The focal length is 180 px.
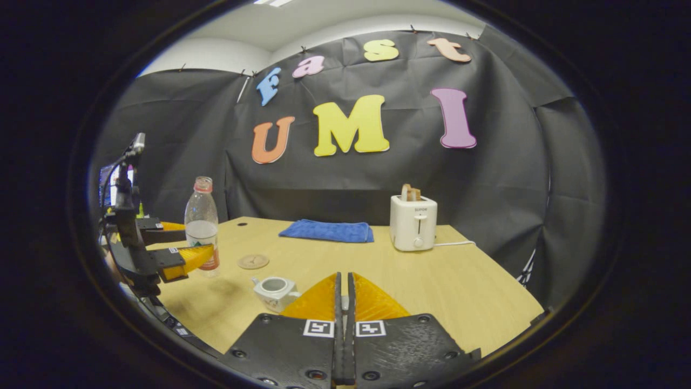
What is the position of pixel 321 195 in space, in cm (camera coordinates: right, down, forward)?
(-12.3, -1.7, 79.5)

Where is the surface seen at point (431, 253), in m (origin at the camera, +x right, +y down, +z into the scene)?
(0.248, 0.182, 0.444)

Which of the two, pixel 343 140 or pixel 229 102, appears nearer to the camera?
pixel 343 140

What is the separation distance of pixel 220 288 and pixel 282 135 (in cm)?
88.0

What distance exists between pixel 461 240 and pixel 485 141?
43.9cm

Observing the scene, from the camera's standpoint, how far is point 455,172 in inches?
22.19

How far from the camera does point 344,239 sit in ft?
1.93

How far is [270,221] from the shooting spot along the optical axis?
2.776 ft

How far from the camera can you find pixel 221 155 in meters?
0.96

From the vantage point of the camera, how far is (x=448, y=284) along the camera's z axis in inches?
10.93

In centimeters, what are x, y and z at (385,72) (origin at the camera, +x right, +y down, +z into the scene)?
(18.4, -70.2, 60.6)

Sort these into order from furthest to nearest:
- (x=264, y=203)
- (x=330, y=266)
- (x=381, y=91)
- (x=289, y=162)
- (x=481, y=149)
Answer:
(x=264, y=203)
(x=289, y=162)
(x=381, y=91)
(x=481, y=149)
(x=330, y=266)

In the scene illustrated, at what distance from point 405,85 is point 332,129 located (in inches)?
16.78

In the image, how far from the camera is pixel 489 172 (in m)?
0.49

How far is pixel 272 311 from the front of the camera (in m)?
0.22

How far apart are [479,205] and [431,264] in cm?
38.4

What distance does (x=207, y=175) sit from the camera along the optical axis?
0.88 metres

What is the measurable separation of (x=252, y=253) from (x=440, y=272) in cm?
53.9

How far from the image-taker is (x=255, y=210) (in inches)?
37.68

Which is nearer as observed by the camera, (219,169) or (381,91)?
(381,91)

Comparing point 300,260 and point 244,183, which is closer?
point 300,260

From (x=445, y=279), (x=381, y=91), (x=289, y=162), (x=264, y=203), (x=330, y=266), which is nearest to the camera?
(x=445, y=279)
